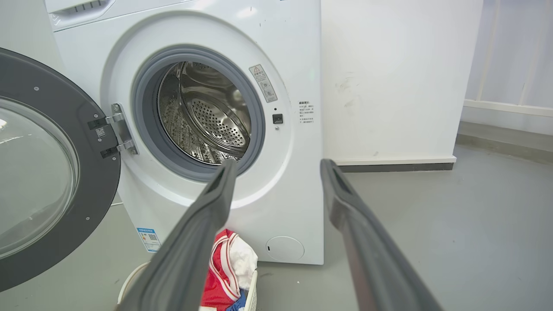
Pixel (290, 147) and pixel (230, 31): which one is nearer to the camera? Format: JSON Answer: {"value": "pixel (230, 31)"}
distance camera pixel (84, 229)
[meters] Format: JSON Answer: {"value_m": 0.496}
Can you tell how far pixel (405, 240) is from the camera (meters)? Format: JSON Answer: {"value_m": 0.713}
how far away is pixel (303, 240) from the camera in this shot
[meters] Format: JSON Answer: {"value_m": 0.605}
